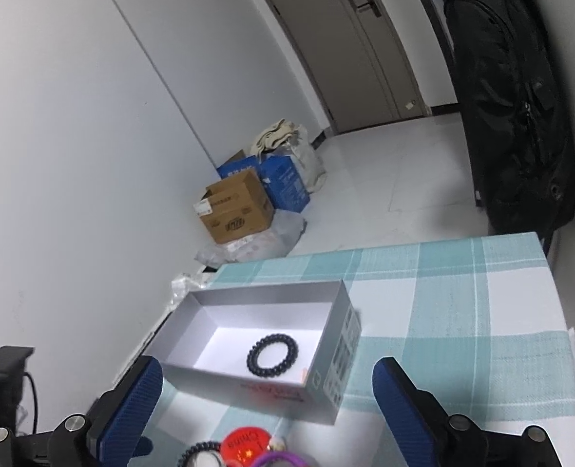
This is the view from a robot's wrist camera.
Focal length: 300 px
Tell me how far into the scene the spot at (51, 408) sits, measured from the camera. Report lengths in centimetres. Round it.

62 cm.

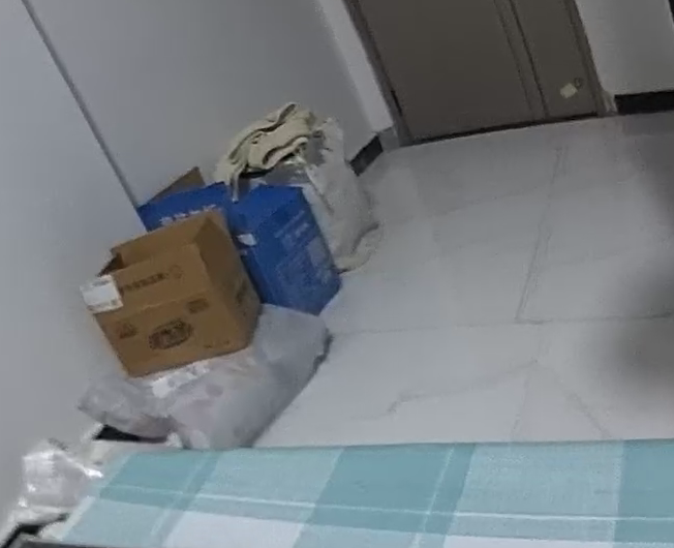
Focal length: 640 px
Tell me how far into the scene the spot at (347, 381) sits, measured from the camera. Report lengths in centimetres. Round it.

116 cm.

